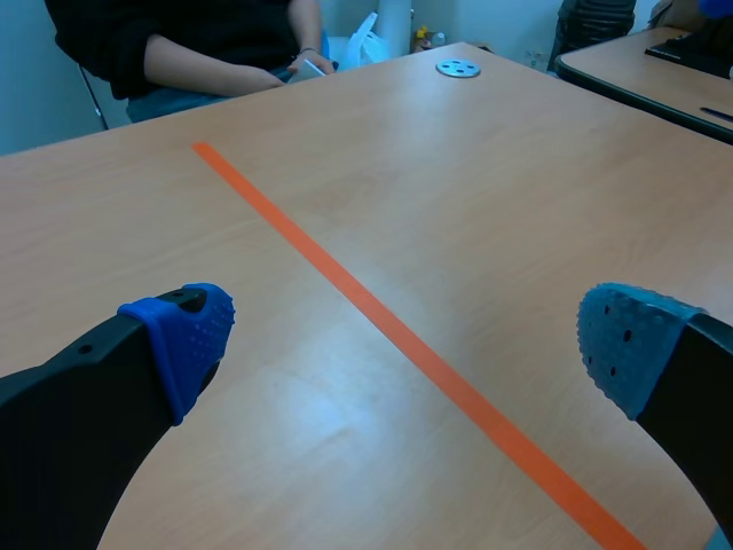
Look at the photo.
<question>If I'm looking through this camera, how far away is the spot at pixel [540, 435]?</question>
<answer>29.5cm.</answer>
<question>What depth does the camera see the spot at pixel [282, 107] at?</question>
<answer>59.1cm.</answer>
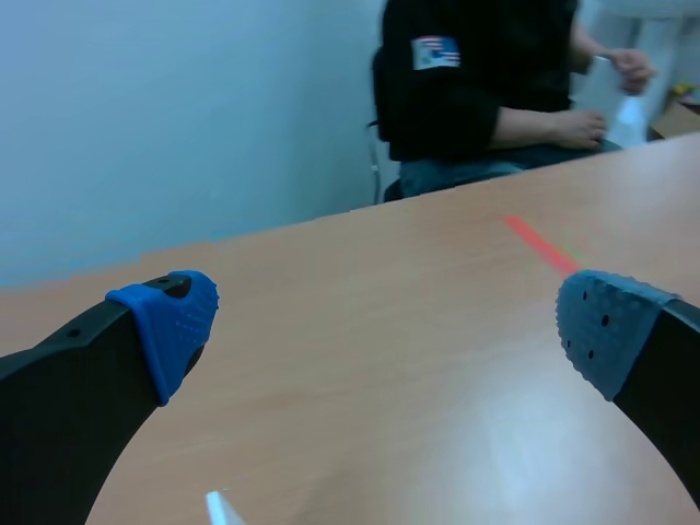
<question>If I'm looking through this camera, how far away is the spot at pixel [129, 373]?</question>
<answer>8.4cm.</answer>
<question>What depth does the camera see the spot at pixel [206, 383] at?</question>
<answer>36.2cm.</answer>
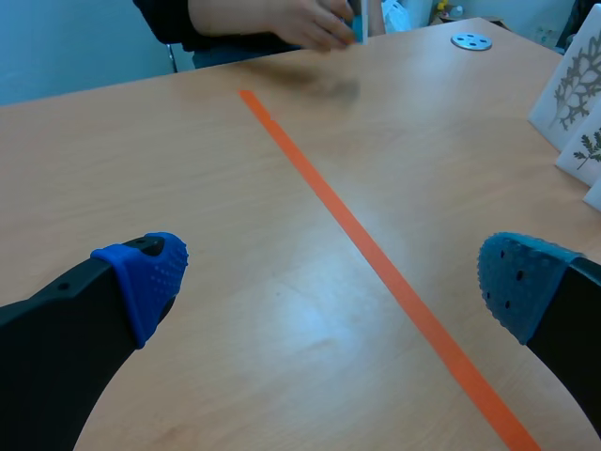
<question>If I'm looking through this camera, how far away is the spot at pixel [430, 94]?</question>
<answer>53.7cm.</answer>
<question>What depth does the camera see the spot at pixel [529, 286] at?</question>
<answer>9.0cm.</answer>
